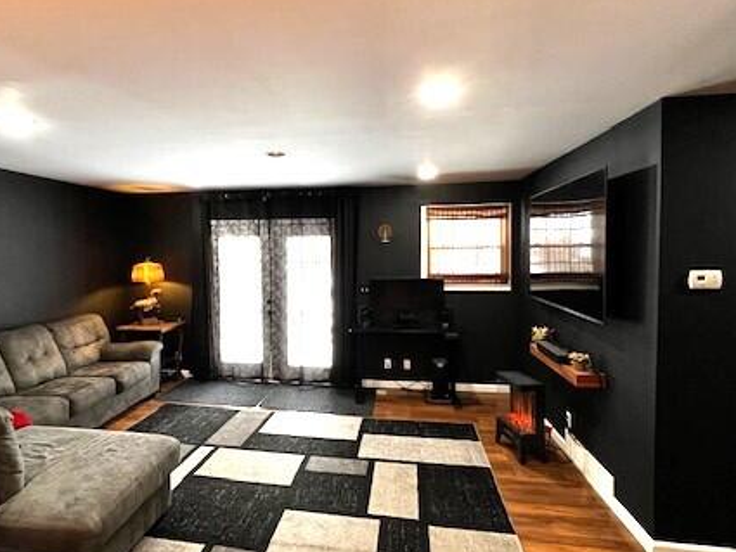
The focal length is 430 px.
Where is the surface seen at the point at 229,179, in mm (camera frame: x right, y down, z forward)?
(-1530, -1057, 4517)

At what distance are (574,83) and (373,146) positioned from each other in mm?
1445

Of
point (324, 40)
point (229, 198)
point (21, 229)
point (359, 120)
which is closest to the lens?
point (324, 40)

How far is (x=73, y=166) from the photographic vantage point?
3.61 meters

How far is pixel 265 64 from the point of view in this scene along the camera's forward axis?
1725 millimetres

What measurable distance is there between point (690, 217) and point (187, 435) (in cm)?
397

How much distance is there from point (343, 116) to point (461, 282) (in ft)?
10.9

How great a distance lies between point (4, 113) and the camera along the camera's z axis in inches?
84.4

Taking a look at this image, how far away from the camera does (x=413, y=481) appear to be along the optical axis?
3257mm

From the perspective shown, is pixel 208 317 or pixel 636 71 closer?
pixel 636 71

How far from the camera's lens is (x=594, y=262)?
2.96 meters

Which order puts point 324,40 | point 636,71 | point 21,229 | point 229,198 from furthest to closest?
point 229,198 > point 21,229 > point 636,71 > point 324,40

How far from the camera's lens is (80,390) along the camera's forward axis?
3.41m

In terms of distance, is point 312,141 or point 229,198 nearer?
point 312,141

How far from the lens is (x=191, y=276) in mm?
5471

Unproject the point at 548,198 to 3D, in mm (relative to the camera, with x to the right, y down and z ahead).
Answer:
(1425, -641, 3761)

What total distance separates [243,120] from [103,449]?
2123 mm

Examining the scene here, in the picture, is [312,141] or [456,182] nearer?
[312,141]

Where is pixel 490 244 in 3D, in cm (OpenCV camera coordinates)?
(141, -38, 541)

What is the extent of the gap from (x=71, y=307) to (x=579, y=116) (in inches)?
201

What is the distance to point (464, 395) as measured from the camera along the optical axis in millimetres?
5295

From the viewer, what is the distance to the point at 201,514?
2.65 m

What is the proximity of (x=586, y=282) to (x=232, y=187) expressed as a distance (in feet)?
12.8
